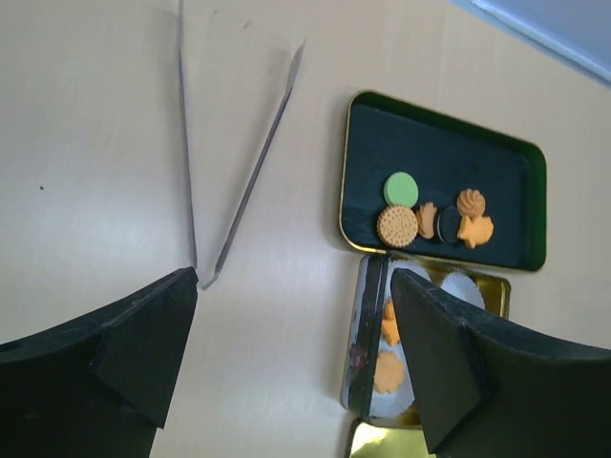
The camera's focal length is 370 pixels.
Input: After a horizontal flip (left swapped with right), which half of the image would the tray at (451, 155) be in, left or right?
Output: left
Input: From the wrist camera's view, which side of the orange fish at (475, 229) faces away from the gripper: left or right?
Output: right
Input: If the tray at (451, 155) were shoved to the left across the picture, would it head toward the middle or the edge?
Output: the middle
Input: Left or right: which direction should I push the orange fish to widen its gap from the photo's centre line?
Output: right
